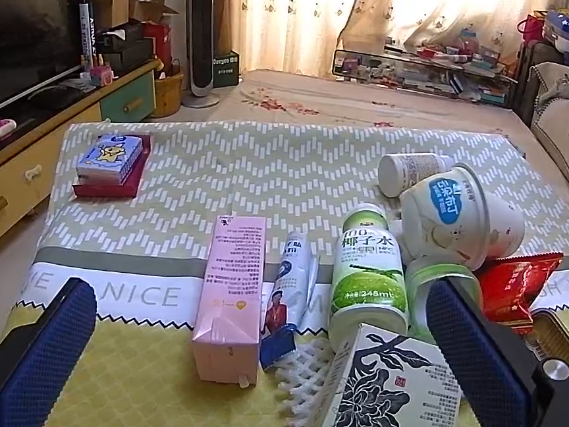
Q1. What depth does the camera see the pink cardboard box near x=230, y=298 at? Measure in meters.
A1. 0.240 m

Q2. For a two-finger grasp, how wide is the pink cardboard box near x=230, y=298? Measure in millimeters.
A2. 37 mm

